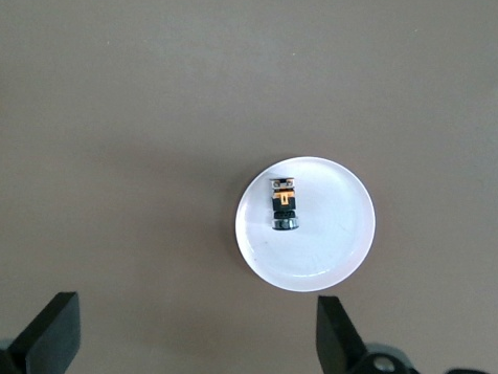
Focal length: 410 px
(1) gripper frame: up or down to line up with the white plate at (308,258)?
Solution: down
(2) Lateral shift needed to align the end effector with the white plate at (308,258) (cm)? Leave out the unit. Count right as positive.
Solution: 12.4
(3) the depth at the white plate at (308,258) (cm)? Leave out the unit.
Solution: 55.8
